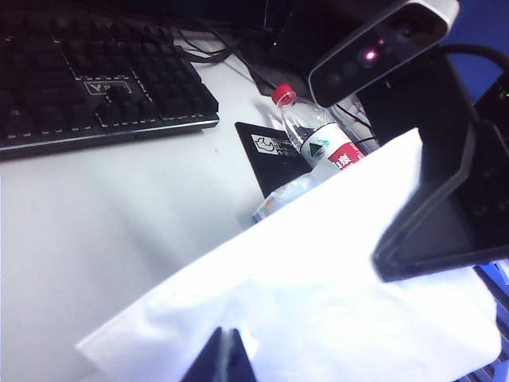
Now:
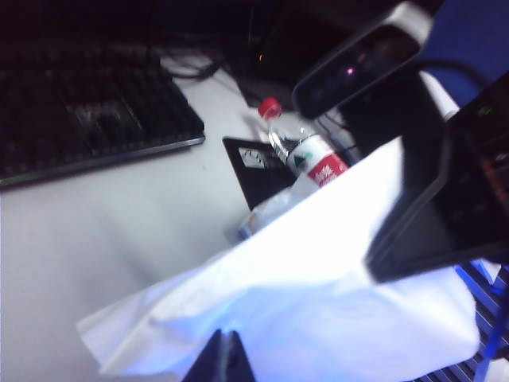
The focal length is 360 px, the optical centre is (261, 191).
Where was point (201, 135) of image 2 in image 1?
[215, 117]
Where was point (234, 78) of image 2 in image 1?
[246, 65]
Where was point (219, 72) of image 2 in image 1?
[231, 58]
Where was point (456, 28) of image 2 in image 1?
[474, 23]
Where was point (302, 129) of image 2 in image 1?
[318, 117]
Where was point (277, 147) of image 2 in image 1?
[292, 134]
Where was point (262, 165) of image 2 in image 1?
[275, 151]
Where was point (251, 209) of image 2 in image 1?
[266, 195]
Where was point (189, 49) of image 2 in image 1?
[201, 33]
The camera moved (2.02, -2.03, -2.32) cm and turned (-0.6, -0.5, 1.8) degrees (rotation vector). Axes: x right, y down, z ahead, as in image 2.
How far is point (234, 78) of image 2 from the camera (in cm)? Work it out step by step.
Match in image 1: (246, 65)
Lens distortion: small
Without the rotation = (246, 65) rotated by (0.6, 0.5, -1.8) degrees = (245, 61)
Shift in y = 61 − 78 = -17 px
Pixels from centre = 61 − 191 = -130 px
Depth = (focal length × move down − pixels from centre × move ahead) / shift = (360 × (-2.03) − (-130) × (-2.32)) / (-17) = (-730.8 − 301.6) / (-17) = -1032.4 / (-17) = 60.7 cm
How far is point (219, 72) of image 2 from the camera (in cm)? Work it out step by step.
Match in image 1: (231, 58)
Lens distortion: small
Without the rotation = (231, 58) rotated by (0.6, 0.5, -1.8) degrees = (230, 55)
Shift in y = 55 − 72 = -17 px
Pixels from centre = 55 − 191 = -136 px
Depth = (focal length × move down − pixels from centre × move ahead) / shift = (360 × (-2.03) − (-136) × (-2.32)) / (-17) = (-730.8 − 315.52) / (-17) = -1046.32 / (-17) = 61.5 cm
